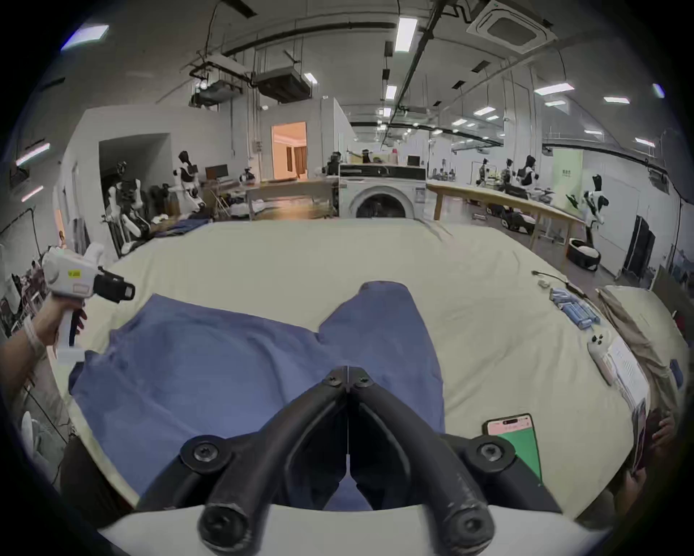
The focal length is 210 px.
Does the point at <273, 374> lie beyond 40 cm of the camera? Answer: no
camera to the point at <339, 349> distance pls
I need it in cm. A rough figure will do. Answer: Roughly 28 cm from the viewpoint.
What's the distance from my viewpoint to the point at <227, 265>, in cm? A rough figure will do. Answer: The depth is 53 cm.
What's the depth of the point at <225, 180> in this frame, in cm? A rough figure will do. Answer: The point at <225, 180> sits about 424 cm away.
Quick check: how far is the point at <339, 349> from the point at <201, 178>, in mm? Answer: Estimated: 5471 mm.
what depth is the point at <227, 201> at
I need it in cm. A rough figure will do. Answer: The camera is 356 cm from the point at <227, 201>.
